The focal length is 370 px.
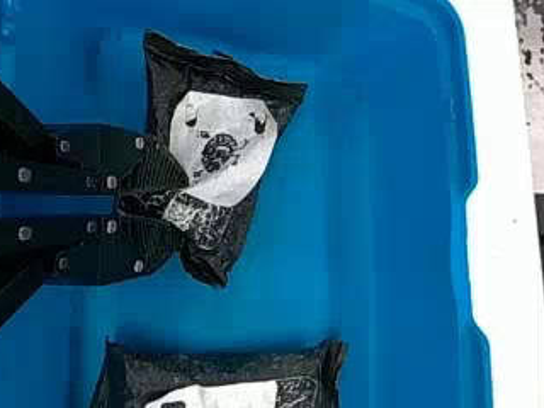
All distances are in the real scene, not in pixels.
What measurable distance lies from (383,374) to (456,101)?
18.3cm

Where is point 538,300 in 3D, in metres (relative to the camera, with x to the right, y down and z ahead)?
(0.242, 0.088, 0.316)

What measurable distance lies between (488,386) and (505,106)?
250 millimetres

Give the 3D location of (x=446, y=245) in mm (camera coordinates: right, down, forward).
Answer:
(102, 25, 209)

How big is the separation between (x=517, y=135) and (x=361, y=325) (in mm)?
236

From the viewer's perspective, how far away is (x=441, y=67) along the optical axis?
8.49 inches

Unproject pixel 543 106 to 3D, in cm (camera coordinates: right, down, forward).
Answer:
(118.7, -42.9, 151.6)

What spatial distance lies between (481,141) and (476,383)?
8.05 inches

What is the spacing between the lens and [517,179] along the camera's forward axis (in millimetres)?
321

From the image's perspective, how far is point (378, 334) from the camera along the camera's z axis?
250 millimetres

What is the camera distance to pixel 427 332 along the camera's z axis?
0.22 metres

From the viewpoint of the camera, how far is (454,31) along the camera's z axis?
21.5cm

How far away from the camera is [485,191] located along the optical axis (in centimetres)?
30.5

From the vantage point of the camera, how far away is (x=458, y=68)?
213 mm

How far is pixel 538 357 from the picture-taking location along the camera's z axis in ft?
1.01

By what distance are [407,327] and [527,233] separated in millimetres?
180

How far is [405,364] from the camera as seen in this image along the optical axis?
229mm

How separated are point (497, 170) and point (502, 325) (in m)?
0.13
